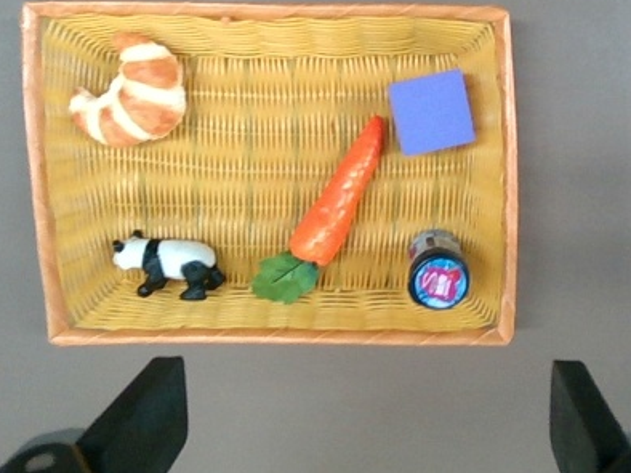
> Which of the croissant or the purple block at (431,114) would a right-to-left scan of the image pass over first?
the purple block
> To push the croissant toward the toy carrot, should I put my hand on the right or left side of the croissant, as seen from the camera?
left
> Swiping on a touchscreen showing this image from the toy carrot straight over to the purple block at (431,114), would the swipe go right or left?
right
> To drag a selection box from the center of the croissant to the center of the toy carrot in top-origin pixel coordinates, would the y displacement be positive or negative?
positive
